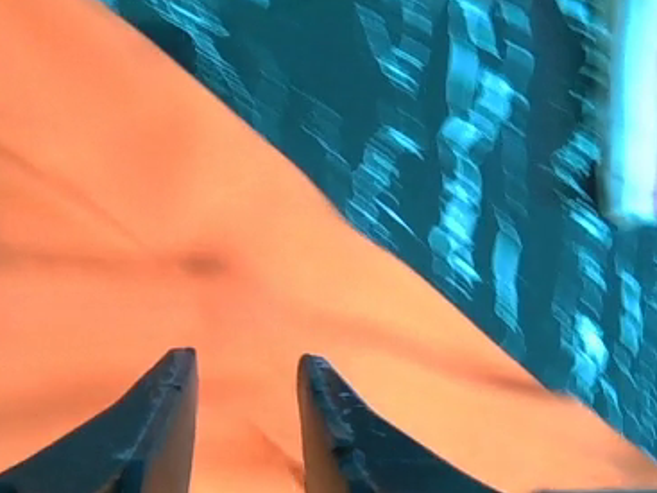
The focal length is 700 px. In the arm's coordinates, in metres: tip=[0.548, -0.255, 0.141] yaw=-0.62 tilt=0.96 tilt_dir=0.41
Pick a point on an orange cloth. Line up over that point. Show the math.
Orange cloth: at (43, 212)
Going straight down, the gripper lands at: (53, 309)
Error right in the image ≈ -0.003 m
Error up in the image ≈ 0.033 m
Image right, in the arm's axes = (cos(yaw), sin(yaw)) = (cos(-0.62), sin(-0.62)) = (0.814, -0.581)
Image up, in the arm's axes = (-sin(yaw), cos(yaw)) = (0.581, 0.814)
Move = error right × image right + error up × image up = -0.003 × (0.814, -0.581) + 0.033 × (0.581, 0.814) = (0.017, 0.029) m
New position = tip + move = (0.548, -0.255) + (0.017, 0.029) = (0.565, -0.226) m
Length of the move = √(0.017² + 0.029²) = 0.034 m
Lined up before moving (within 0.02 m)? 0.034 ≥ 0.02, so no
